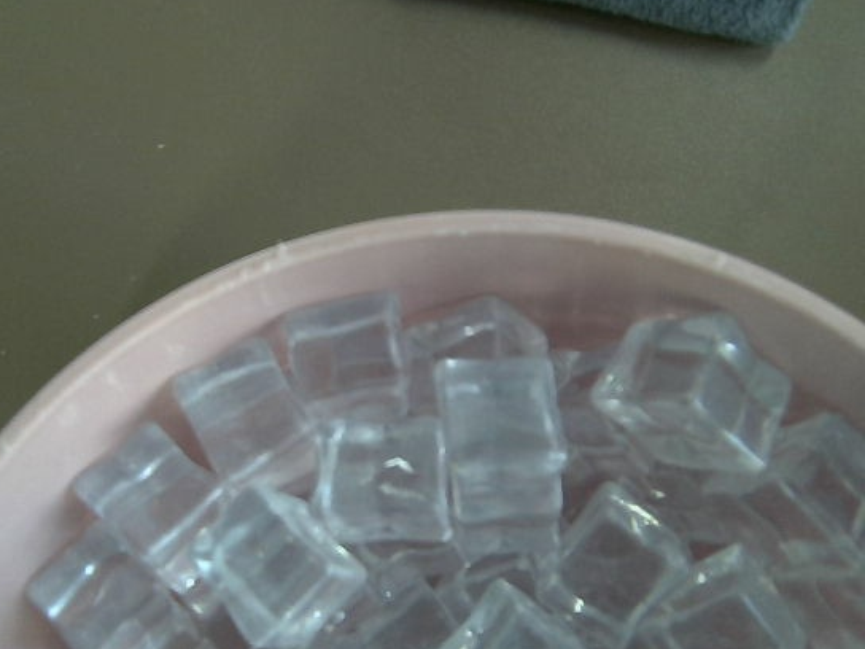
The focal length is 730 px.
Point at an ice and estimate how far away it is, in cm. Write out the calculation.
Pixel: (686, 384)
Endpoints: (622, 344), (774, 436)
Span in the image = sqrt((774 - 622)^2 + (436 - 344)^2) = 178 px
Real span: about 3.0 cm
Distance = focal length * real span / span in the image = 730 * 3.0 / 178 = 12.3 cm
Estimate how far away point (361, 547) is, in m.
0.148
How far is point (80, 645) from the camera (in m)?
0.143
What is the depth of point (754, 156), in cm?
21.3
